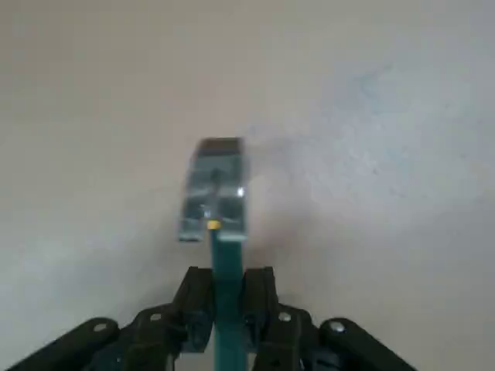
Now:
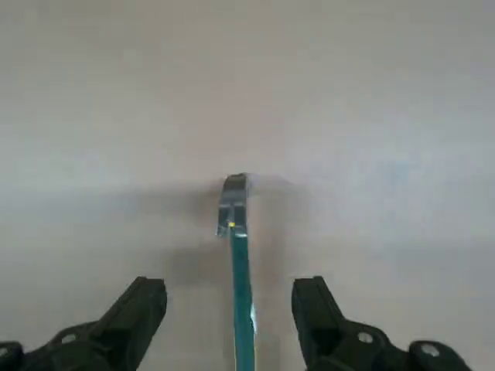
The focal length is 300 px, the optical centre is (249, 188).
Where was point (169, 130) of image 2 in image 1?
[18, 150]
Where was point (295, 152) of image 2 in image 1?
[206, 114]
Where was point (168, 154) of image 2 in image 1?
[25, 185]
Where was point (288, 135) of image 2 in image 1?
[187, 94]
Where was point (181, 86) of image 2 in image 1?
[17, 84]
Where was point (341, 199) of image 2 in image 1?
[298, 156]
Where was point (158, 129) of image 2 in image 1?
[1, 155]
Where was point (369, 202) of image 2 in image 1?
[342, 146]
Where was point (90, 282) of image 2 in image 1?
out of view
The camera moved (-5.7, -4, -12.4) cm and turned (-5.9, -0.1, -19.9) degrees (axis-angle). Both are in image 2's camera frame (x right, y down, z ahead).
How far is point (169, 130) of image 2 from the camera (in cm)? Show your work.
Same point in image 1: (18, 150)
Lens distortion: small
With the camera's turn undone = (18, 150) rotated by (5.9, 0.1, 19.9) degrees = (44, 39)
Disparity in x = 44 - 169 = -125 px
Pixels from centre = 44 - 249 = -205 px
Depth = (focal length * move right - pixels from centre * move ahead) / disparity = (300 * (-5.7) - (-205) * (-12.4)) / (-125) = (-1710 - 2542) / (-125) = -4252 / (-125) = 34.0 cm
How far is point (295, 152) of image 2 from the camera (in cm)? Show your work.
Same point in image 1: (206, 114)
Lens distortion: small
With the camera's turn undone = (206, 114) rotated by (5.9, 0.1, 19.9) degrees = (239, 70)
Disparity in y = 70 - 152 = -82 px
Pixels from centre = 70 - 188 = -118 px
Depth = (focal length * move down - pixels from centre * move ahead) / disparity = (300 * (-4) - (-118) * (-12.4)) / (-82) = (-1200 - 1463.2) / (-82) = -2663.2 / (-82) = 32.5 cm
